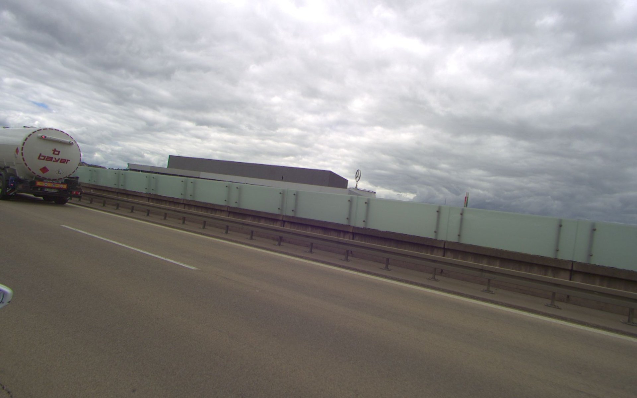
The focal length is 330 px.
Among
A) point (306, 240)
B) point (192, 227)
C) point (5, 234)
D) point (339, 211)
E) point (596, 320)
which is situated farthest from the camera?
point (192, 227)

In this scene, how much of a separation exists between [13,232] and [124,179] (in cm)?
1164

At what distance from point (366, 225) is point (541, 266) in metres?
4.96

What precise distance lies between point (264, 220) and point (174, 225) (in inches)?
153

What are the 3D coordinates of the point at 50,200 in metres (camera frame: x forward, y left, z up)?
(16.74, 13.76, 0.39)

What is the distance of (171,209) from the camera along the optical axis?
1421 cm

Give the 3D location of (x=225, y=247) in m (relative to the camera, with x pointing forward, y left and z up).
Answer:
(10.00, 2.89, -1.17)

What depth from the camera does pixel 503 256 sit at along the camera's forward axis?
880cm

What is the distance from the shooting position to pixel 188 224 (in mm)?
14608

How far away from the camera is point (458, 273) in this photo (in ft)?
27.7

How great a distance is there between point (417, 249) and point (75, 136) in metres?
15.5

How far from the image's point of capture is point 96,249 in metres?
7.13

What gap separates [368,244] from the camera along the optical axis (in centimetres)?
1090

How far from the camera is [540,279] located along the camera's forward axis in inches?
289

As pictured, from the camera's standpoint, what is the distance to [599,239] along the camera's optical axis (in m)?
7.88

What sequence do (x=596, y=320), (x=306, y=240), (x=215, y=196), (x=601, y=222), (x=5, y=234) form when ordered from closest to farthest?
(x=596, y=320) → (x=5, y=234) → (x=601, y=222) → (x=306, y=240) → (x=215, y=196)

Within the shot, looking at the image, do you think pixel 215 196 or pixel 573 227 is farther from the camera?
pixel 215 196

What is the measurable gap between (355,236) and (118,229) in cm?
781

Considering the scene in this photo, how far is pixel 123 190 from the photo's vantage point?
18337mm

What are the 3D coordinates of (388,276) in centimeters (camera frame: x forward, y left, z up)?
(858, -180, -172)

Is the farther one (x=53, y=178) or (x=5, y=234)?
(x=53, y=178)

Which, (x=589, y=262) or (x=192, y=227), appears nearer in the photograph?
(x=589, y=262)

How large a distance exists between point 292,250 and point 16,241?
6.76 meters
